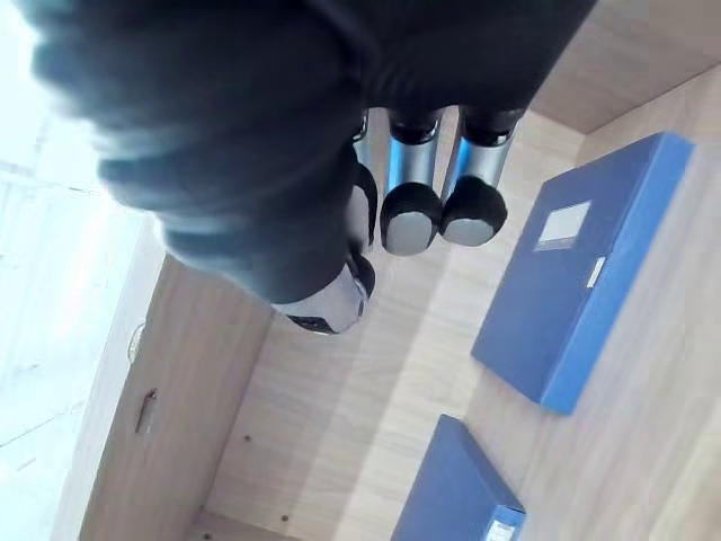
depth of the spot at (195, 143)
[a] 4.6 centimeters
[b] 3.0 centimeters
a
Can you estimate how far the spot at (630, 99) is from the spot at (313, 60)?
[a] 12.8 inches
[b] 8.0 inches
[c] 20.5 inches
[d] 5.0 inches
c
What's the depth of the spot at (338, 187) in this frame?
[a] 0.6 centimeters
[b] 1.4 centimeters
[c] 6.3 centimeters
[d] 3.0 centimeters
c
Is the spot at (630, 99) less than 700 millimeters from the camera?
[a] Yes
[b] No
a
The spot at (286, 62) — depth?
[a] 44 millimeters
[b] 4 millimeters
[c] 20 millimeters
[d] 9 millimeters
a
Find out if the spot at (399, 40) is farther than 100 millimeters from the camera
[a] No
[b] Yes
a
